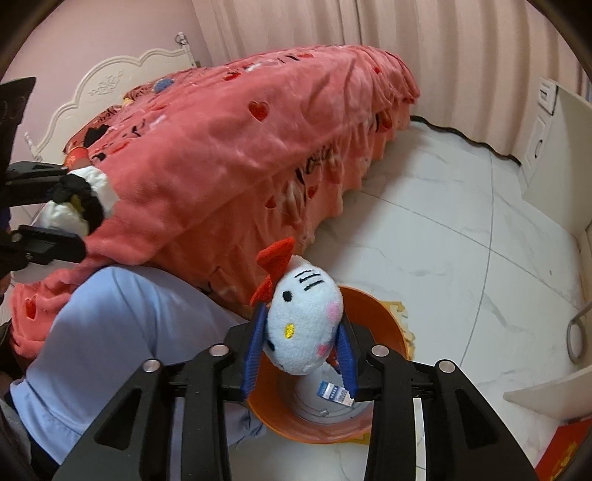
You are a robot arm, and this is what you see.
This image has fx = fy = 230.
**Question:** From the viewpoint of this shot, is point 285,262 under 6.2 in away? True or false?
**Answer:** True

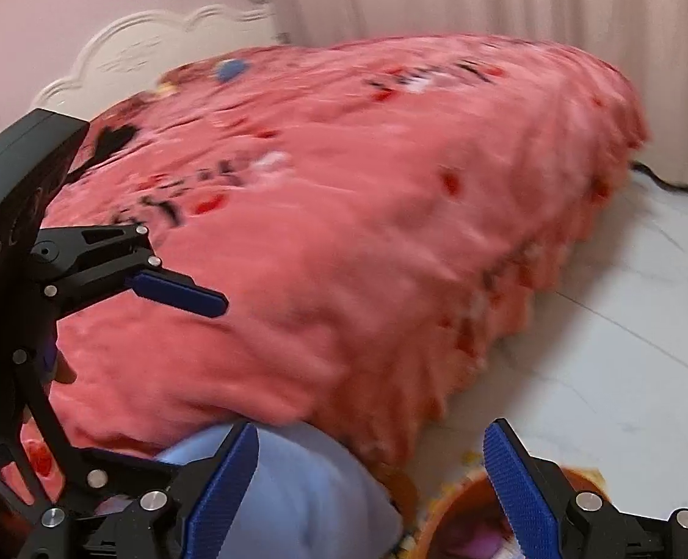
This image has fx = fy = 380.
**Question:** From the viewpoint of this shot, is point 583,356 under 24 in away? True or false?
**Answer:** False

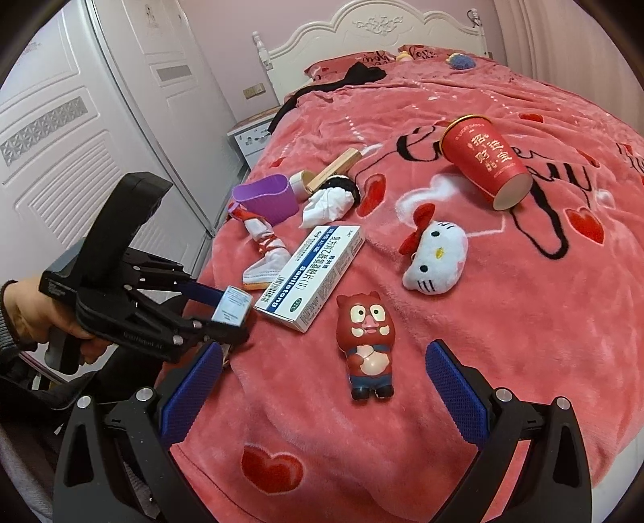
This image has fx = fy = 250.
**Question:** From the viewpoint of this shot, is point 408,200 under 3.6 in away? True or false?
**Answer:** False

